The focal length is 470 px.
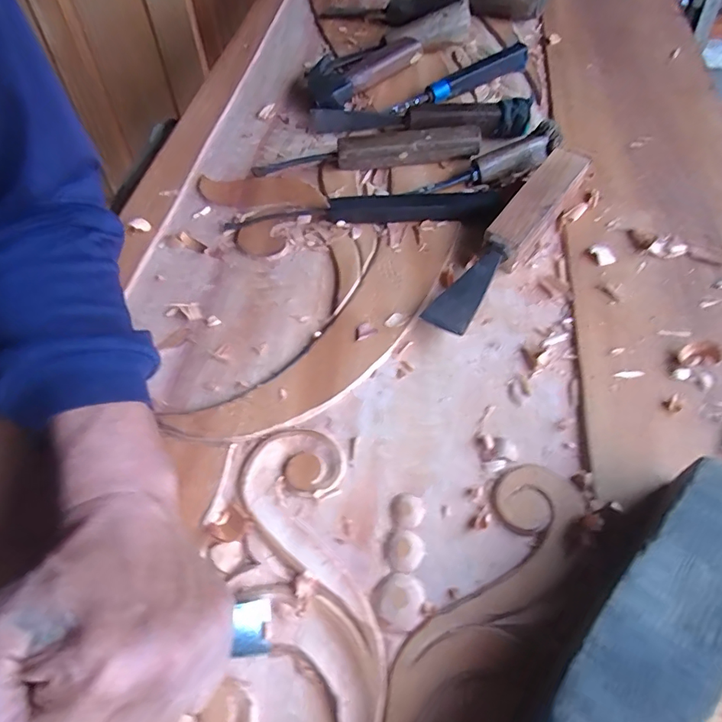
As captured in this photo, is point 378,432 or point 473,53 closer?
point 378,432

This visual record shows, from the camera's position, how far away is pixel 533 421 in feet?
1.04

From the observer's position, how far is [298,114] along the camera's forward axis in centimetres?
54.1

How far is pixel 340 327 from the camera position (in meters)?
0.36

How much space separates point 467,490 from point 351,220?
0.26 metres

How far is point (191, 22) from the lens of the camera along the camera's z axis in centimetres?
130.7

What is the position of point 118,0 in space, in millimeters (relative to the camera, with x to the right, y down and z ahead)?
(-621, -925, 1277)

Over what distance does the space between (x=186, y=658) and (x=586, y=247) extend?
1.314ft

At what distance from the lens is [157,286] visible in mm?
405

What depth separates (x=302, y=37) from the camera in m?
0.65

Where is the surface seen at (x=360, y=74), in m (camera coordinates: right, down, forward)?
(0.000, -0.314, 0.533)

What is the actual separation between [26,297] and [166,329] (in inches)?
4.01

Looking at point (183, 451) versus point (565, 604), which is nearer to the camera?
point (565, 604)

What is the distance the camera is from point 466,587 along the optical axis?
260 mm

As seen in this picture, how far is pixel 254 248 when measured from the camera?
0.42 m

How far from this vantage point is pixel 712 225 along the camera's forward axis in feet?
1.31

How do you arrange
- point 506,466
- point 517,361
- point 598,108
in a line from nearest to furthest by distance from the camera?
point 506,466
point 517,361
point 598,108

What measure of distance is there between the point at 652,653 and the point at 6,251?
402 millimetres

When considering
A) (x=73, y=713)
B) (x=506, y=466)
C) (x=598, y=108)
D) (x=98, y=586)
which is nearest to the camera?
(x=73, y=713)

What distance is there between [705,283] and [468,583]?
304mm

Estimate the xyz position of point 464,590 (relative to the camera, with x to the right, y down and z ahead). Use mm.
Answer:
(59, 130, 259)

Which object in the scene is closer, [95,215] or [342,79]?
[95,215]

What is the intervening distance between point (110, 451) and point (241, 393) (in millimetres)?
101
